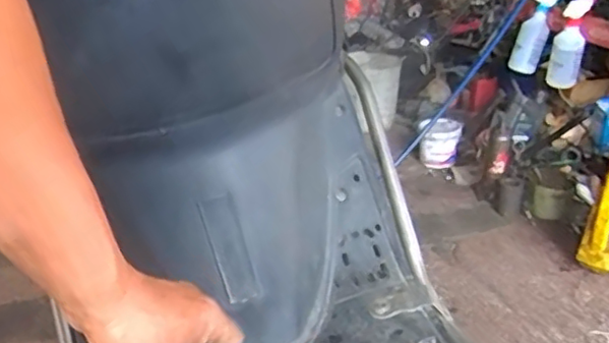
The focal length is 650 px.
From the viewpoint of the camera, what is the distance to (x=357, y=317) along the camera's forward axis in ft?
2.47

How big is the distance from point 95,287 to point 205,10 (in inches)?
11.26

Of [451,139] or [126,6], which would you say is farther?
[451,139]

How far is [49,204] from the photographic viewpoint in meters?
0.36

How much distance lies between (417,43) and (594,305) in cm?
112.2

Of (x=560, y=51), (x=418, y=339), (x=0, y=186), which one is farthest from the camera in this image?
(x=560, y=51)

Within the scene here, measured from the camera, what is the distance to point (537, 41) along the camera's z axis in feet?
5.67

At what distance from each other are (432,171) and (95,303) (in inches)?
58.25

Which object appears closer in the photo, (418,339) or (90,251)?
(90,251)

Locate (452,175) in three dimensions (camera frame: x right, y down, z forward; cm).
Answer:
(40.1, 1.4, 175.6)

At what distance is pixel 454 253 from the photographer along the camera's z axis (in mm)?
1401

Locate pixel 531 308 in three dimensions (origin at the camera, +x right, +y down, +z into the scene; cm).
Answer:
(44.3, 26.9, 124.1)

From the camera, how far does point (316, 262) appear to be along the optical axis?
78.3 cm

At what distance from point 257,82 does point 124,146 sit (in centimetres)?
14.4

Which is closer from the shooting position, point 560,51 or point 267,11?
point 267,11

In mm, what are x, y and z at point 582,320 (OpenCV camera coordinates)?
(531, 285, 1211)

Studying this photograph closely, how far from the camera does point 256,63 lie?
2.096ft

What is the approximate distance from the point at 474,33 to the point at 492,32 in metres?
0.39

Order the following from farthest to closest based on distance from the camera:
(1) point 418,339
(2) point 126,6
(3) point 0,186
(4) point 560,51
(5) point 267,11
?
1. (4) point 560,51
2. (1) point 418,339
3. (5) point 267,11
4. (2) point 126,6
5. (3) point 0,186

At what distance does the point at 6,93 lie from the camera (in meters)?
0.33

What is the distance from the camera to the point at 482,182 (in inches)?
65.70

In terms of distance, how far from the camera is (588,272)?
132.2 cm

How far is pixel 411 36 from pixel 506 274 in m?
1.03
